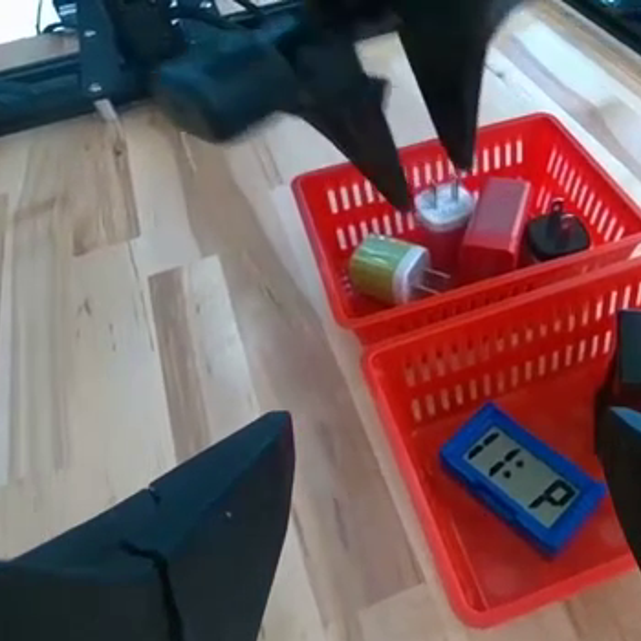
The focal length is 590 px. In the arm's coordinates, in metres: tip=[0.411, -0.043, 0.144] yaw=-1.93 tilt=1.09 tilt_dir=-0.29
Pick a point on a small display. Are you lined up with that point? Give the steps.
Small display: at (526, 471)
Spot straight below the gripper: (478, 594)
Offset right in the picture ≈ 0.023 m
Offset up in the picture ≈ 0.061 m
Picture right, in the arm's axes = (cos(yaw), sin(yaw)) = (cos(-1.93), sin(-1.93)) = (-0.352, -0.936)
Picture up, in the arm's axes = (-sin(yaw), cos(yaw)) = (0.936, -0.352)
Move = offset right * picture right + offset up * picture up = 0.023 * (-0.352, -0.936) + 0.061 * (0.936, -0.352) = (0.049, -0.043) m
Target = tip + move = (0.411, -0.043) + (0.049, -0.043) = (0.460, -0.086) m
Distance to move = sqrt(0.049^2 + (-0.043)^2) = 0.065 m
Lined up (within 0.02 m)? 0.065 >= 0.02, so no
